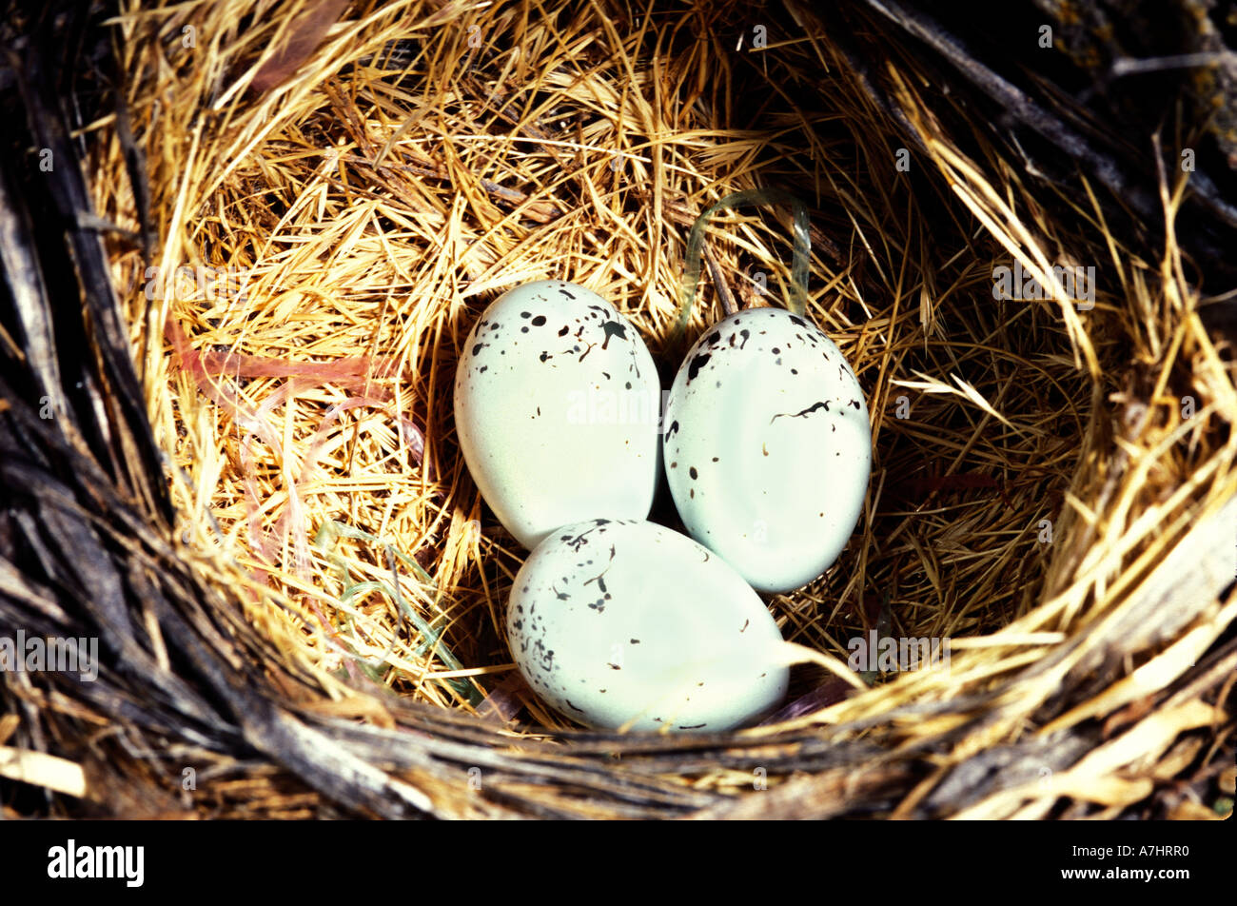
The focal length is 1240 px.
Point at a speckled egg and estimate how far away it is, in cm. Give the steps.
Pixel: (767, 447)
Edges: (755, 308), (782, 591)
Span in pixels = √((782 - 755)² + (591 - 308)²) = 284 px
Physical span ≈ 1.9 cm
Depth = focal length · physical span / span in pixels = 1240 · 1.9 / 284 = 8.3 cm
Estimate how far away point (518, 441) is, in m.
0.085
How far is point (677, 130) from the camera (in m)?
0.096
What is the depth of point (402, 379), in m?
0.096
